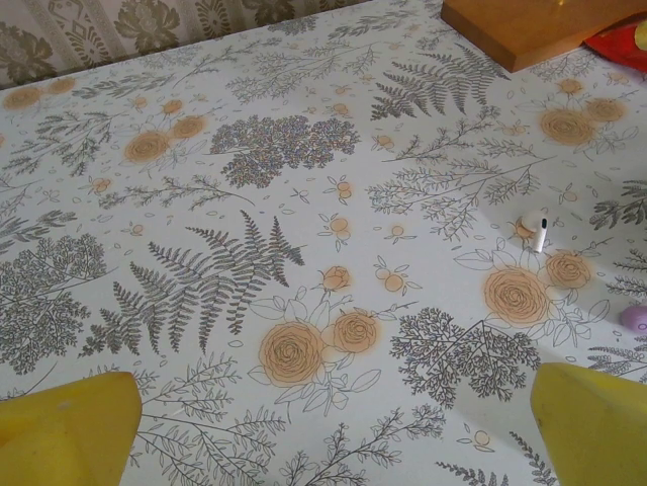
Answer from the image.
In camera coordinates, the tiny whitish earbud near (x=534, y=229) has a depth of 27.4 cm.
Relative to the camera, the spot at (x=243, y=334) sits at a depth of 25.2 cm.
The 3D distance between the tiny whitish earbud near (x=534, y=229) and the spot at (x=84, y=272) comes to 32.6 cm.
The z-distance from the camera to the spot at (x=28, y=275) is 29.1 cm.
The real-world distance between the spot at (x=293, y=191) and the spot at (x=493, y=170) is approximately 16.0 cm.
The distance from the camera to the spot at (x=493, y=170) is 31.1 cm.
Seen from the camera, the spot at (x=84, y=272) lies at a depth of 28.8 cm.
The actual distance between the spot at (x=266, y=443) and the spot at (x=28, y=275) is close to 22.0 cm.
